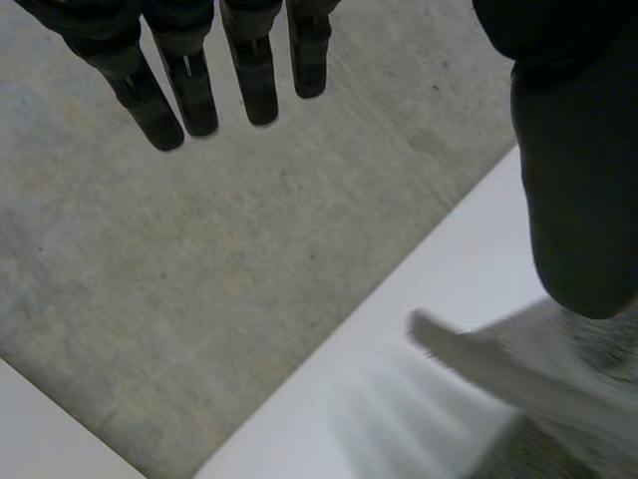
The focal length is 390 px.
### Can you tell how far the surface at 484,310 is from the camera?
13.4 in

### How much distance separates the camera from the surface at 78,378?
19.3 in

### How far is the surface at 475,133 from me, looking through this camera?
23.5 in

